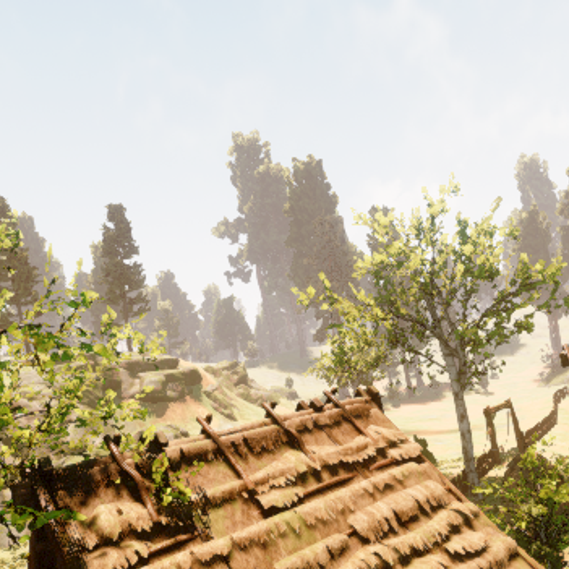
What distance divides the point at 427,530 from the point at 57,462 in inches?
1250

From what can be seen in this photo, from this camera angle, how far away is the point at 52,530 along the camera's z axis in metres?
8.47

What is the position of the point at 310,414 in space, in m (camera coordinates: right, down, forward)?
(0.69, 3.35, 12.74)

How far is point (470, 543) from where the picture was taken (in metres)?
10.0

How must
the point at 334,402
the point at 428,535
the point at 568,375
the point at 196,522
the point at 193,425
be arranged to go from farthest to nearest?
the point at 568,375
the point at 193,425
the point at 334,402
the point at 428,535
the point at 196,522

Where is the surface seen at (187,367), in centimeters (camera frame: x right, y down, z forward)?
(-938, 873, 5269)

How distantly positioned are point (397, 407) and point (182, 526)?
68409 mm

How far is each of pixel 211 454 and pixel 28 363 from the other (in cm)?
377

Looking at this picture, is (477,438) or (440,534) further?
(477,438)

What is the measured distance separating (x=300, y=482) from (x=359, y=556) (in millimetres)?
2031

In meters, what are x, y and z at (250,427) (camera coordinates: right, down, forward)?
(-0.74, 3.36, 11.77)

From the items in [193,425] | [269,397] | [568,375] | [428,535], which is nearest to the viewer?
[428,535]

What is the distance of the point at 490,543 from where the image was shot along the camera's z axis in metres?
10.4

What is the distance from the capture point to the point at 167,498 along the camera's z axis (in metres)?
9.01

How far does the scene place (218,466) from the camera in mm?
10589

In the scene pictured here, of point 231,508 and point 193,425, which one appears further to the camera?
point 193,425

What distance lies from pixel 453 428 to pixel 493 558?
44329mm

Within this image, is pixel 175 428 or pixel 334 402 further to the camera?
pixel 175 428

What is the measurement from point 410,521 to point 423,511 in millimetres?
532

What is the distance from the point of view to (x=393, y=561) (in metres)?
9.39

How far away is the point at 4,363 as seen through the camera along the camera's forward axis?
15.7 m

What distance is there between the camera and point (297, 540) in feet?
30.7

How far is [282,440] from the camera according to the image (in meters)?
11.7
